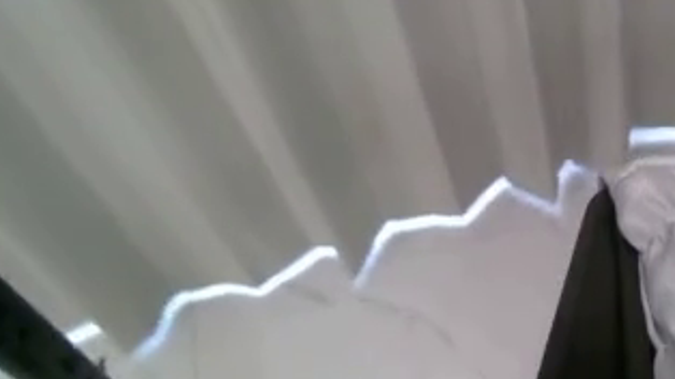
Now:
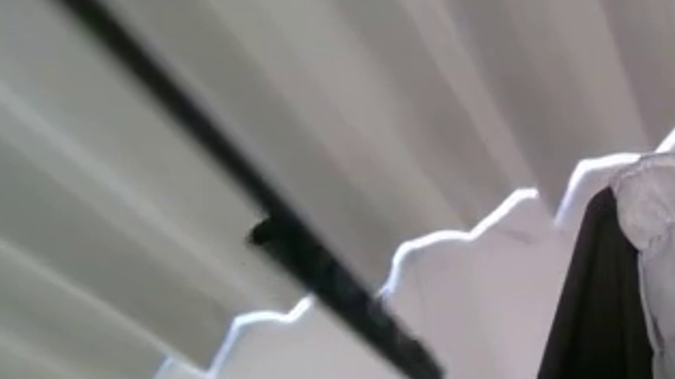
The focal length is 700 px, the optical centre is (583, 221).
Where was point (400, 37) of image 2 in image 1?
[189, 75]
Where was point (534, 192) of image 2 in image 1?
[333, 252]
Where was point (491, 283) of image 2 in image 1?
[276, 344]
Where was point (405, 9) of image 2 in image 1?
[196, 46]
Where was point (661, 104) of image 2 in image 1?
[470, 169]
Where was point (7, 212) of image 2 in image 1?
out of view
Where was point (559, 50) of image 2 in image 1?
[369, 107]
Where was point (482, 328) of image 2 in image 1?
out of view
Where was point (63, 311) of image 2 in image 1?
out of view
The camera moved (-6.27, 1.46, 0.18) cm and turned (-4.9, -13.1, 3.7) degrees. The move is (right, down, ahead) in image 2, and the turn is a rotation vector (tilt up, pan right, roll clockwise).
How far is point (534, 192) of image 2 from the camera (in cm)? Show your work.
In image 1: (333, 252)
Lens distortion: small
Corrected for the turn = (333, 252) rotated by (4.9, 13.1, -3.7) degrees = (503, 202)
Parallax in x = 503 - 534 = -31 px
Pixels from centre = 503 - 583 = -80 px
Depth = (focal length * move right - pixels from centre * move ahead) / parallax = (700 * (-6.27) - (-80) * 0.18) / (-31) = (-4389 - (-14.4)) / (-31) = -4374.6 / (-31) = 141.1 cm
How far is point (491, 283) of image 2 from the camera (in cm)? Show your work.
In image 1: (276, 344)
Lens distortion: small
Corrected for the turn = (276, 344) rotated by (4.9, 13.1, -3.7) degrees = (460, 290)
Parallax in x = 460 - 491 = -31 px
Pixels from centre = 460 - 583 = -123 px
Depth = (focal length * move right - pixels from centre * move ahead) / parallax = (700 * (-6.27) - (-123) * 0.18) / (-31) = (-4389 - (-22.14)) / (-31) = -4366.86 / (-31) = 140.9 cm
